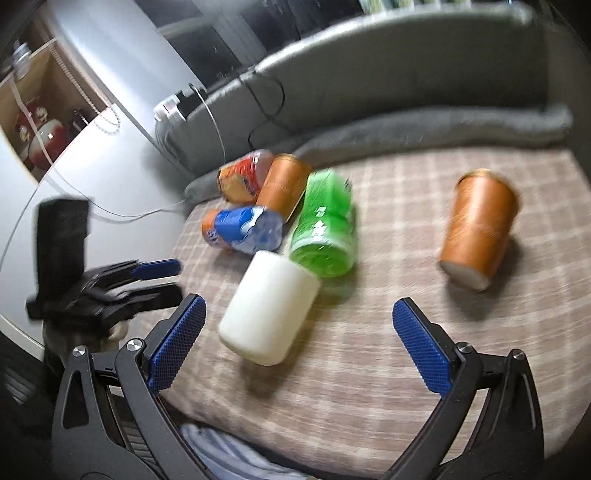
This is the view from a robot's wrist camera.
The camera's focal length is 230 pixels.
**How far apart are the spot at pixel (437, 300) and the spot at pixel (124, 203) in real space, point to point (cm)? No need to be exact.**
64 cm

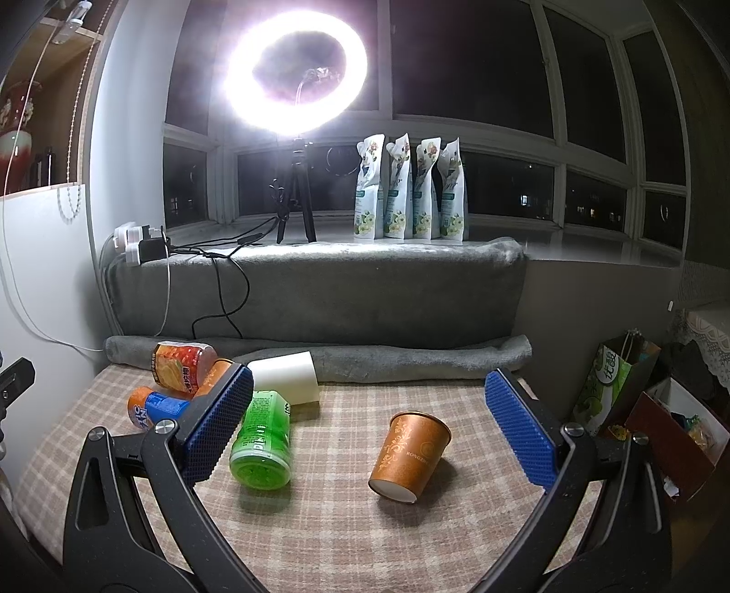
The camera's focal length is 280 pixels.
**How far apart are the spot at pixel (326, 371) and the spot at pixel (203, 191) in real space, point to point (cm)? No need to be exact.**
102 cm

